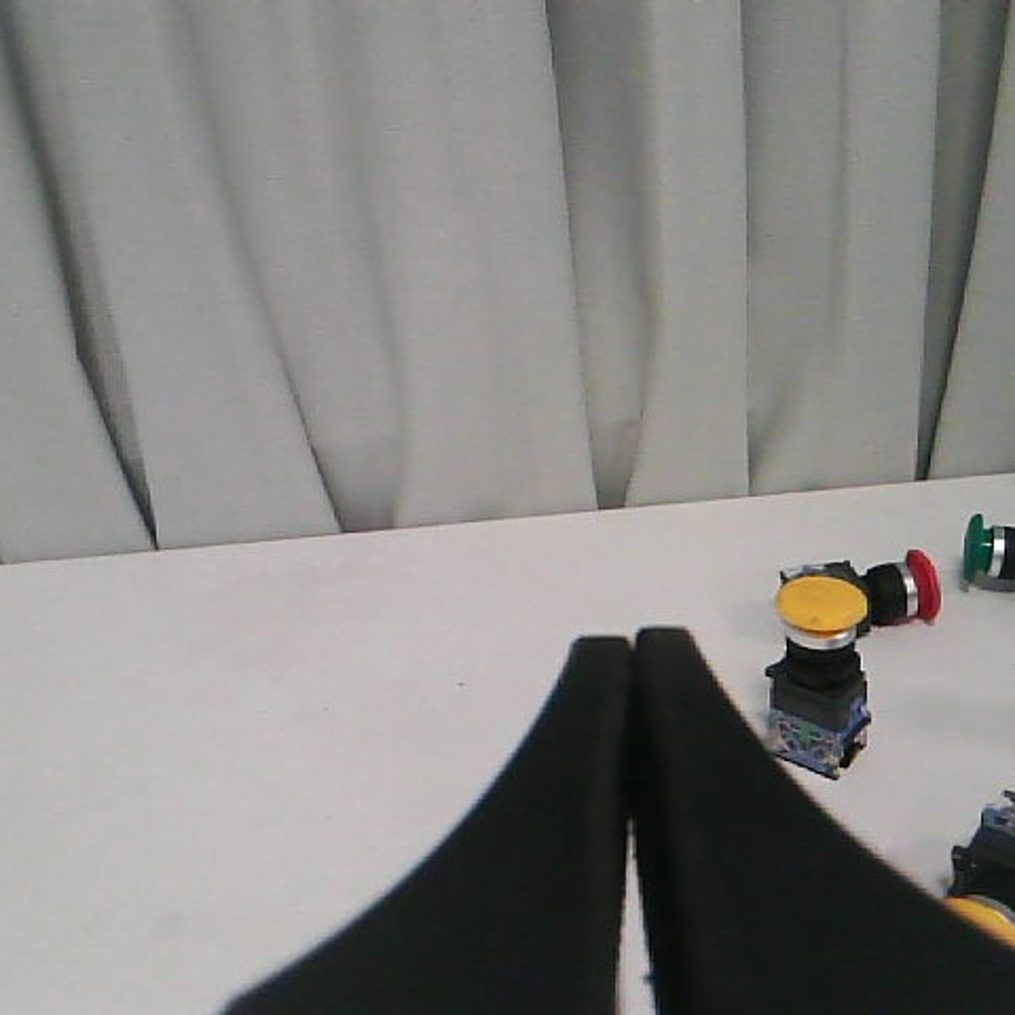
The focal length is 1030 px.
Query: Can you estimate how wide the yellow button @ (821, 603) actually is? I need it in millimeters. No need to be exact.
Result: 37 millimetres
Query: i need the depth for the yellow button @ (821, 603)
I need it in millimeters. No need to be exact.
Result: 421 millimetres
